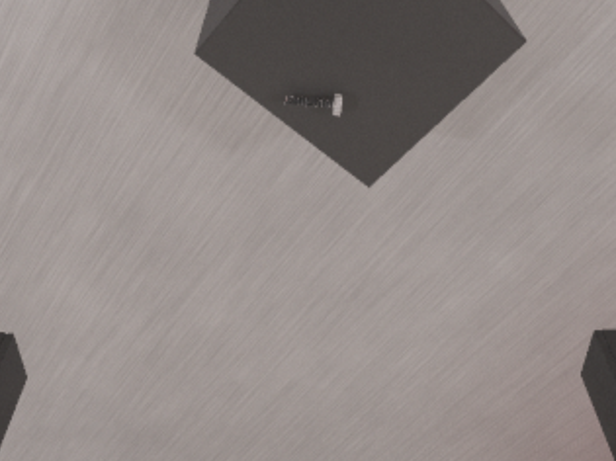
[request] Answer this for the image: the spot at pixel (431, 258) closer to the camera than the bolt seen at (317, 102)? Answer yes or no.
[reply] no
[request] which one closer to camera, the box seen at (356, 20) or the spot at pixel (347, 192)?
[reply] The box seen at (356, 20), I think.
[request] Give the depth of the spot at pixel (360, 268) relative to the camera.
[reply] That's 36.0cm.
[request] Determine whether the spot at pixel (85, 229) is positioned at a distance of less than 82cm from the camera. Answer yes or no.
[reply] yes
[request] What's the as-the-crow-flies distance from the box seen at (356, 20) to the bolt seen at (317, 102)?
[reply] ~2.9cm
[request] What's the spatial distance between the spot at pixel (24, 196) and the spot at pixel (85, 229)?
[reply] Roughly 3.0cm in a straight line.
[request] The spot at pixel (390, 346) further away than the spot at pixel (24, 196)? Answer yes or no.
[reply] yes
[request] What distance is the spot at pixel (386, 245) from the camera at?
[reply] It's 35.3cm away.
